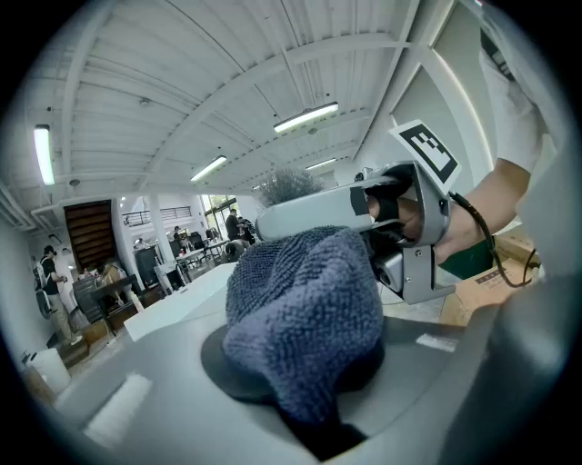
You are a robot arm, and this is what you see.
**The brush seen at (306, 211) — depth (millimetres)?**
The depth is 107mm.

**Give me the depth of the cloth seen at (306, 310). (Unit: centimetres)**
Close to 4.9cm.

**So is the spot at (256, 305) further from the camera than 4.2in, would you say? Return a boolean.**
False

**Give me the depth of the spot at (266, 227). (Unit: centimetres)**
11.0cm, roughly.

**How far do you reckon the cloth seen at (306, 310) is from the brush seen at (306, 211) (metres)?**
Best guess: 0.075m.

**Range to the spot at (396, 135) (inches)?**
That's 3.9in.

